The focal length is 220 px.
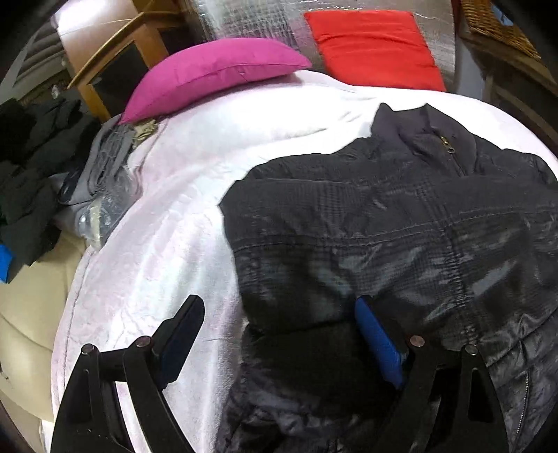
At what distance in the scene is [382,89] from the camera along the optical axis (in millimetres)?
366

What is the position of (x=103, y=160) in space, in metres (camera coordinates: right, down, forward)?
(-0.360, -0.163, 0.309)

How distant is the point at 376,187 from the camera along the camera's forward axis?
0.172 metres

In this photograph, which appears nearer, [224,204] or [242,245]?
[242,245]

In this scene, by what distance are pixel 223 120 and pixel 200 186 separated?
0.152m

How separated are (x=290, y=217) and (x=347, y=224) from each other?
3.7 centimetres

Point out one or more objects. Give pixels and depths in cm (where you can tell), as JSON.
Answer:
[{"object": "white fleecy bed blanket", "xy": [167, 251], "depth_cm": 23.3}, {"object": "dark quilted zip-up jacket", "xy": [400, 237]}]

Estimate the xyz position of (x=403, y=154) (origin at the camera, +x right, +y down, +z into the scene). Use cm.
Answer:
(13.5, -9.1, 18.9)

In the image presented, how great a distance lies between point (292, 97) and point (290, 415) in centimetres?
42.6

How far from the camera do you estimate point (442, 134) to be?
0.191 metres

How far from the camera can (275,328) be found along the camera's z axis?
0.399 ft

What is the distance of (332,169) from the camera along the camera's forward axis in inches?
7.76

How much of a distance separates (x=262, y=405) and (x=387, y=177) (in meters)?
0.208

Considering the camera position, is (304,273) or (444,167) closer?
(304,273)

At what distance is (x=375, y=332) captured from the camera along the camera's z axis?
0.084 meters

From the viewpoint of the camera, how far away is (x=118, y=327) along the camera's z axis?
0.194 m

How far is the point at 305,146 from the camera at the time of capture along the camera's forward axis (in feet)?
1.034
